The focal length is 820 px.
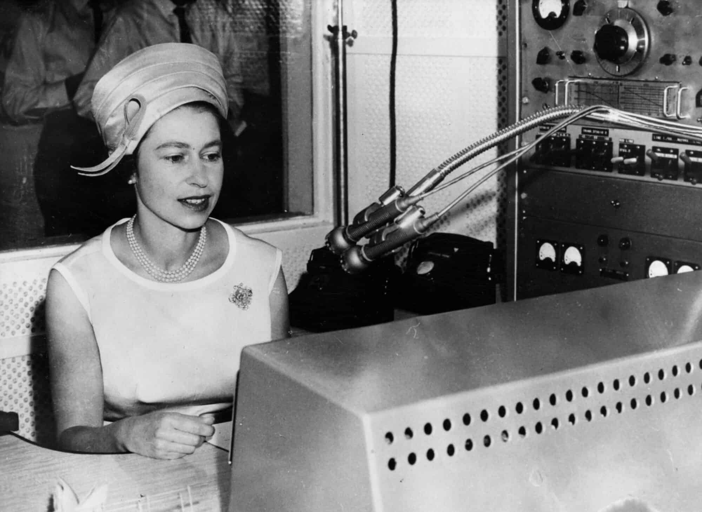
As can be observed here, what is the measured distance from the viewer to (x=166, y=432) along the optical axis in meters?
1.26

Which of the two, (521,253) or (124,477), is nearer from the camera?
(124,477)

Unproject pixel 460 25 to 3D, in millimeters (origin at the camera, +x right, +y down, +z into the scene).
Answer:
(331, -700, 2496)

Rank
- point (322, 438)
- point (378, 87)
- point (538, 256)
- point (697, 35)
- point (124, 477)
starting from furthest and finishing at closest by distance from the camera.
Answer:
point (378, 87), point (538, 256), point (697, 35), point (124, 477), point (322, 438)

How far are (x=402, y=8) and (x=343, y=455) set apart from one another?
7.22 feet

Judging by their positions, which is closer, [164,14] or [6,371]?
[6,371]

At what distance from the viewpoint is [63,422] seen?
1.64m

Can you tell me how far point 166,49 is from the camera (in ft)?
5.79

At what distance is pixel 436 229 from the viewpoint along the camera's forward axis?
8.96ft

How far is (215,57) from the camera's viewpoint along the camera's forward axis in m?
1.85

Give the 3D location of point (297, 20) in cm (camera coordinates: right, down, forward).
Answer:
(-19, -83, 292)

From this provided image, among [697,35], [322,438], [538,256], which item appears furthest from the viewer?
[538,256]

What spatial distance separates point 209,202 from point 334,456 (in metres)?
1.21

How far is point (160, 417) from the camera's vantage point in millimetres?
1291

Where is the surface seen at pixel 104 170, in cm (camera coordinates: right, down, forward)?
(-54, -19, 179)

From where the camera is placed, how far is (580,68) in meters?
1.98

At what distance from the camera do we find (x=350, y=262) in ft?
3.02

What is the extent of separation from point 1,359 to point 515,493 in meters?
2.09

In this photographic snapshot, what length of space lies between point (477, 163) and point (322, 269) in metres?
0.58

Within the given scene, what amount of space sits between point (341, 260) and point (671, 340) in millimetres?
369

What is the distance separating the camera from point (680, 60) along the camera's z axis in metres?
1.75

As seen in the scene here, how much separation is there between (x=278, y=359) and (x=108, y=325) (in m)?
1.07

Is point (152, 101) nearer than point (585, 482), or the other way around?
point (585, 482)
